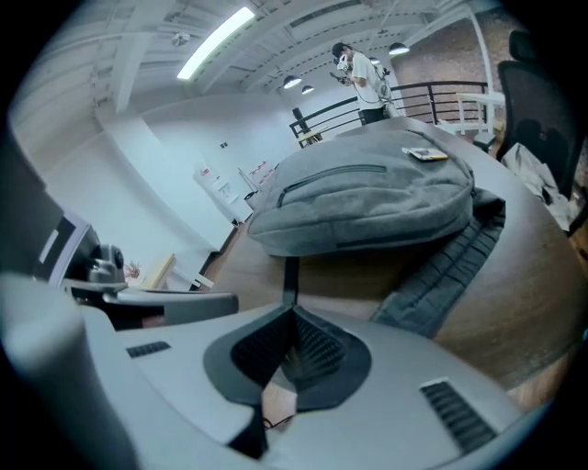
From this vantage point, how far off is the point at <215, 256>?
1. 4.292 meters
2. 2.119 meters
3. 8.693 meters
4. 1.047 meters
2. 2.119 meters
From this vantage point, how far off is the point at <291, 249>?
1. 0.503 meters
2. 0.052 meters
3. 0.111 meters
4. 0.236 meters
4. 0.236 meters
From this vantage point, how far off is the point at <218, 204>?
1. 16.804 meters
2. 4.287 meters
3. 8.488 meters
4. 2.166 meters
4. 2.166 meters
